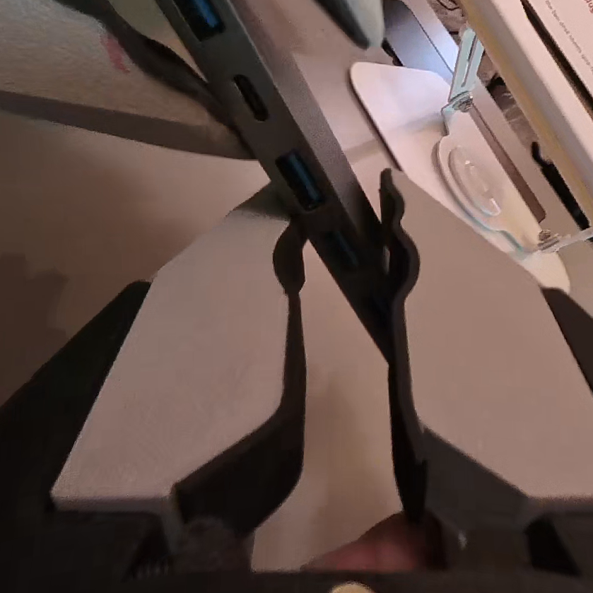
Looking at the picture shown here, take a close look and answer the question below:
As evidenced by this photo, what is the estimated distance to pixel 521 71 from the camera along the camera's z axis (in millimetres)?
275

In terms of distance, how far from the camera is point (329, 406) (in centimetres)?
24.6

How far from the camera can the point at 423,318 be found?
0.287 feet

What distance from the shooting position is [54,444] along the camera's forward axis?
74 mm

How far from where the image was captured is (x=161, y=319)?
91 millimetres

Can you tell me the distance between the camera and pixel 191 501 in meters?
0.069

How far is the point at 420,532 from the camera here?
0.100 metres

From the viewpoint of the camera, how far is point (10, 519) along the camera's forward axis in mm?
68

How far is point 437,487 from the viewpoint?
0.073 meters
